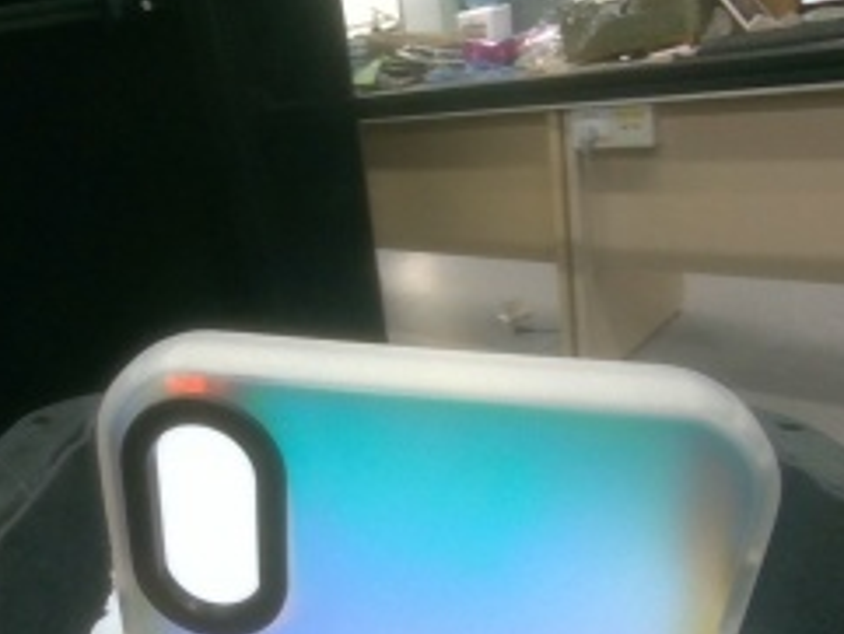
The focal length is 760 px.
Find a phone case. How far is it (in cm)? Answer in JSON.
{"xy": [450, 611], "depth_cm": 8.1}
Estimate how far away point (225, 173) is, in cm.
150.8
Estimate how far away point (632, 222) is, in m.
1.628
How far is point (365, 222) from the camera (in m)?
1.455
